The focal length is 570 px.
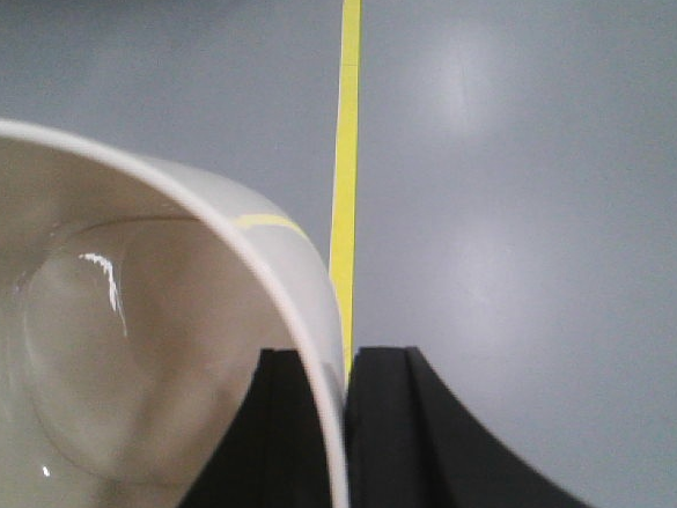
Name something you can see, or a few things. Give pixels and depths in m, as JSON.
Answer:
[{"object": "white bin", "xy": [119, 356], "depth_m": 0.198}]

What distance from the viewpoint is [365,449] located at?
89 mm

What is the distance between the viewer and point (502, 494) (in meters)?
0.072

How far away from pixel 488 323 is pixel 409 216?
321 mm

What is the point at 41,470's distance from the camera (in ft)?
0.601

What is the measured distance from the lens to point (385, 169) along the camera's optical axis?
144.3cm

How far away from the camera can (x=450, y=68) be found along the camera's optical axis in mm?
1684

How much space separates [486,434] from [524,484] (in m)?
0.013

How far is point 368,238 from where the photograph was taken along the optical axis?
1.311 meters

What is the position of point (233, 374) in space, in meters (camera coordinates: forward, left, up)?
(0.191, 0.035, -0.040)

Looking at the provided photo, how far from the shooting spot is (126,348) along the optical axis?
0.652 feet

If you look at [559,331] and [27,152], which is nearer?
[27,152]

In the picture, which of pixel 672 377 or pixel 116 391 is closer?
pixel 116 391

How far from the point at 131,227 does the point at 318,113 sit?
1.453 m

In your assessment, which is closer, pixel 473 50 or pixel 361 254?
pixel 361 254

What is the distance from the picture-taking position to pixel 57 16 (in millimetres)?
1977

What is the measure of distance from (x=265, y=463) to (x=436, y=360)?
107.4 cm

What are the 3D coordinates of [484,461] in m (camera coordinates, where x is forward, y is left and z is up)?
(0.079, -0.020, -0.028)
